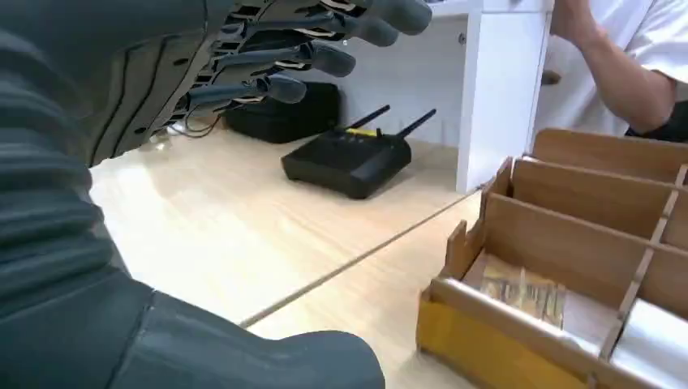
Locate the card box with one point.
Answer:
(567, 267)

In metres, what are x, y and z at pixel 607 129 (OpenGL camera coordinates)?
(0.525, 0.133, -0.694)

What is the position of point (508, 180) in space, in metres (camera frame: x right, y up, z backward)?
(0.133, 0.013, -0.284)

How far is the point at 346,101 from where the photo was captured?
82.6 centimetres

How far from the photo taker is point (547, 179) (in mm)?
265

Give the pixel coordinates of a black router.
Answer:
(349, 158)

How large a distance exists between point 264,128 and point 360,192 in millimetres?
373

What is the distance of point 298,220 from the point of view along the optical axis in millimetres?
452

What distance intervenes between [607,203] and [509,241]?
69mm

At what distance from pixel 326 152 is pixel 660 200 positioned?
0.405 metres

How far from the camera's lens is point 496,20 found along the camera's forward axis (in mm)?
413

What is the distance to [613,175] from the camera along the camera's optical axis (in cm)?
23.6

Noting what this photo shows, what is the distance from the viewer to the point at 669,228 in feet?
0.739

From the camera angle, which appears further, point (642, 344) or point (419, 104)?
point (419, 104)

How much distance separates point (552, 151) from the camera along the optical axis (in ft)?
0.930

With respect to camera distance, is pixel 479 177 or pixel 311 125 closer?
pixel 479 177

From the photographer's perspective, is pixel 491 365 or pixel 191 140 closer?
pixel 491 365

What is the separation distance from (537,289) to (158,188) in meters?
0.562

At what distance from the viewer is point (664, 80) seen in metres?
0.589
